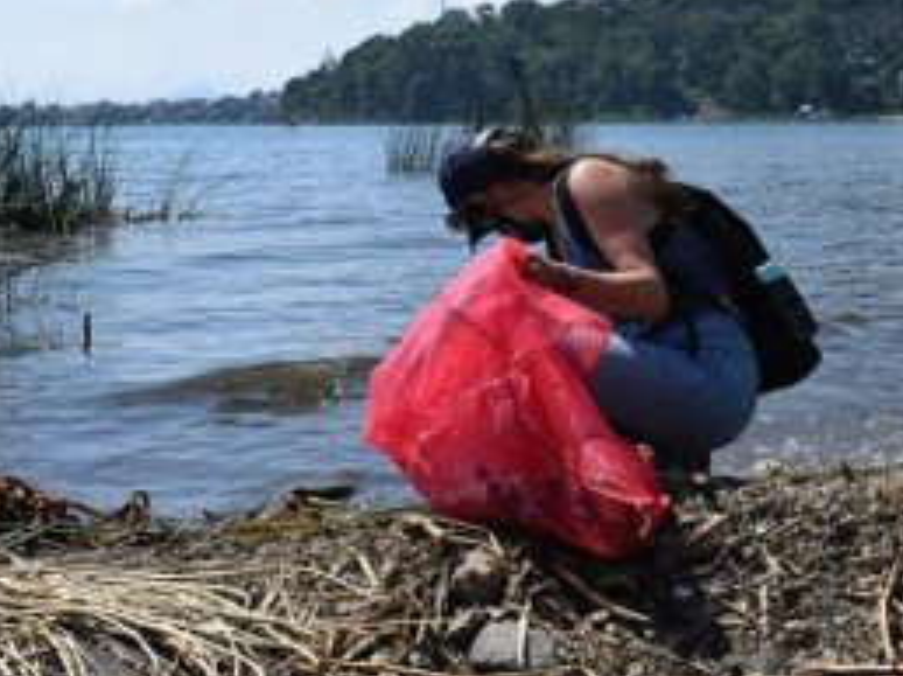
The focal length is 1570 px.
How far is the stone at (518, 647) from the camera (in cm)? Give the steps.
Edges: (468, 649), (558, 648)
Real span ≈ 17.8 cm
Span in pixels = √((558 − 468)² + (649 − 648)²) = 90 px
Depth = focal length × real span / span in pixels = 1570 × 17.8 / 90 = 310.5 cm
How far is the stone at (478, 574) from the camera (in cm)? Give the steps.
Edges: (482, 544), (483, 604)
Real span ≈ 12.9 cm
Span in pixels = √((483 − 482)² + (604 − 544)²) = 60 px
Depth = focal length × real span / span in pixels = 1570 × 12.9 / 60 = 337.6 cm
